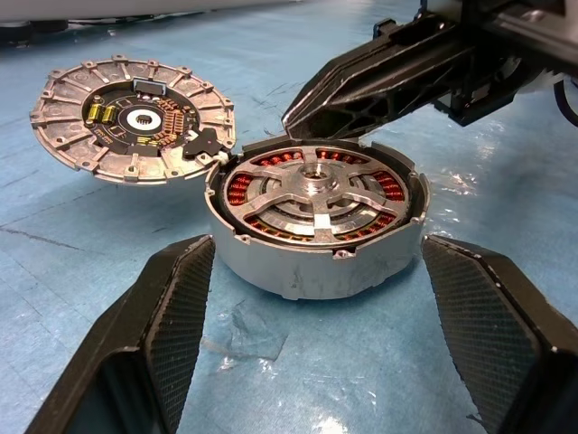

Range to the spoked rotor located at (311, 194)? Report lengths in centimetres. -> 14.5 centimeters
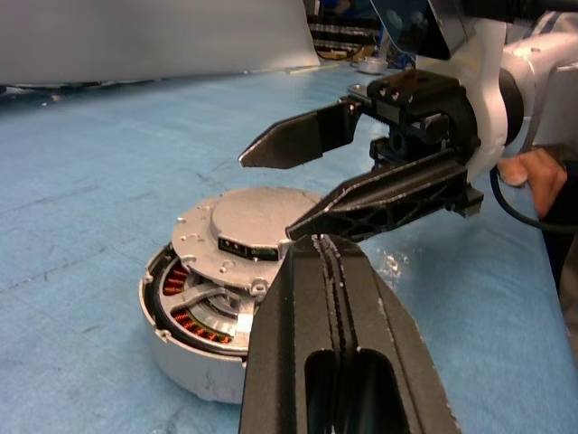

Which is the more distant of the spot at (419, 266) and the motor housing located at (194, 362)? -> the spot at (419, 266)
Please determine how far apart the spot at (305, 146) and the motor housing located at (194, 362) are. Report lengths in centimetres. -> 12.2 centimeters
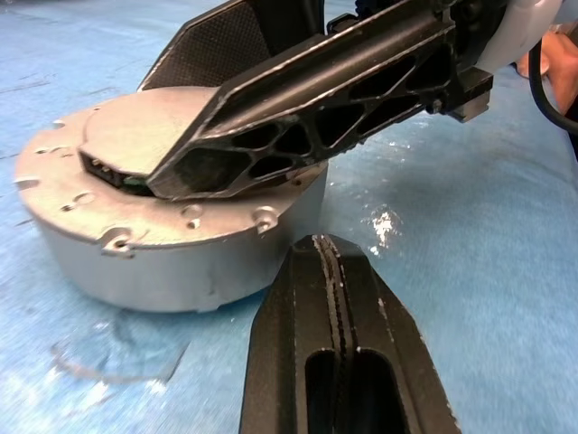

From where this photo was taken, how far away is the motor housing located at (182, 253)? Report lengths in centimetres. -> 8.2 centimeters
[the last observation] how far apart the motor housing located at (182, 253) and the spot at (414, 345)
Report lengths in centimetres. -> 5.3 centimeters
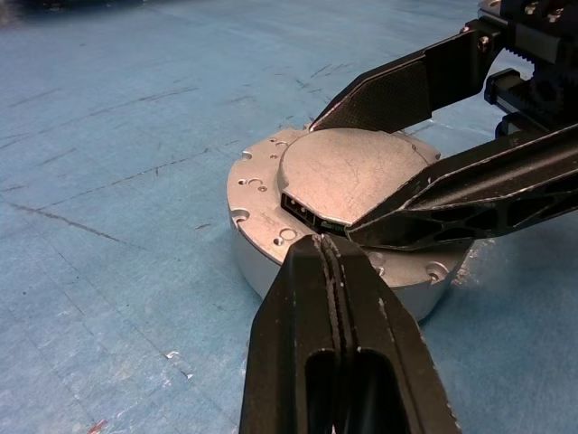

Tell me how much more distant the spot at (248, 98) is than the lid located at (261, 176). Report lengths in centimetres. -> 13.1 centimeters
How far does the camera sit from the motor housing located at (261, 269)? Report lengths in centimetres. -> 11.5 centimeters
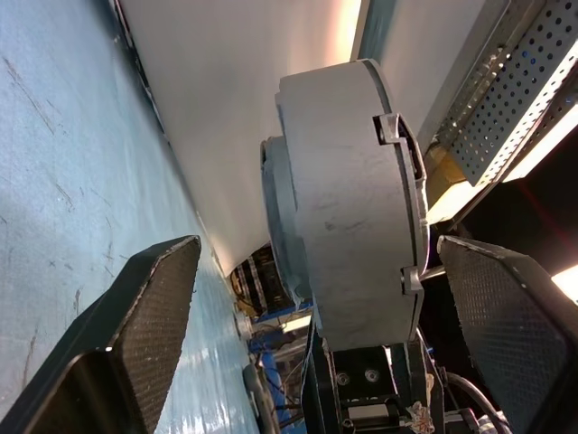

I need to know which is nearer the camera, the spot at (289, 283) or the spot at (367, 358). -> the spot at (289, 283)
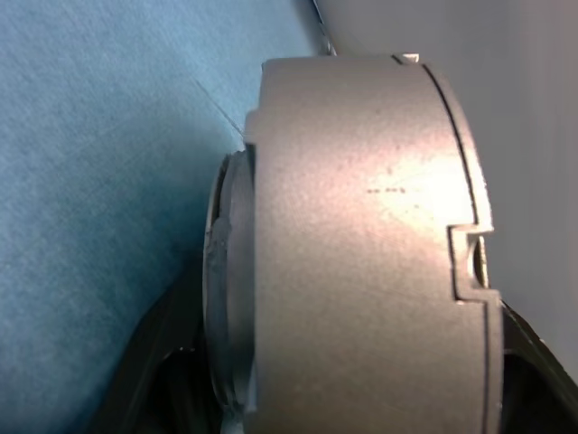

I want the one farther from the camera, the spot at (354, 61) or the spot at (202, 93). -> the spot at (202, 93)
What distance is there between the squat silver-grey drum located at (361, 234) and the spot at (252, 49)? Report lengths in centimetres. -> 18.0 centimeters
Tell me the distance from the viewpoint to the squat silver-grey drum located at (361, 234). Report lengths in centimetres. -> 5.6 centimeters
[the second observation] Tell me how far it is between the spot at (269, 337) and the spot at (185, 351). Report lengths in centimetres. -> 7.0 centimeters
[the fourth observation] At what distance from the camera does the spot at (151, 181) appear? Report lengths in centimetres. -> 18.4 centimeters
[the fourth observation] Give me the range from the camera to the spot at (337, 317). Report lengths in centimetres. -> 6.7 centimeters
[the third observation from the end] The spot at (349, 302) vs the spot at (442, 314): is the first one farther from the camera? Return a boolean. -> false
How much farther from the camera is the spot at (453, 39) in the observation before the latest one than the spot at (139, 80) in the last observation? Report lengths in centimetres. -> 39.3 centimeters
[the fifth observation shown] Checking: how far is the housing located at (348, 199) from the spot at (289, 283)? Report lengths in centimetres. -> 3.4 centimeters
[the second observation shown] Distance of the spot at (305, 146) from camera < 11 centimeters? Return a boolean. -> false
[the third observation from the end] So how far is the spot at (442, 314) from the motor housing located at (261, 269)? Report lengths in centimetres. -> 7.0 centimeters
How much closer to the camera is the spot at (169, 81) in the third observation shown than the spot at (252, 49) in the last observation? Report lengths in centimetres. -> 8.0 centimeters
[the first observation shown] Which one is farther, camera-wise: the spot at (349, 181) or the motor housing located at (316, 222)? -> the spot at (349, 181)
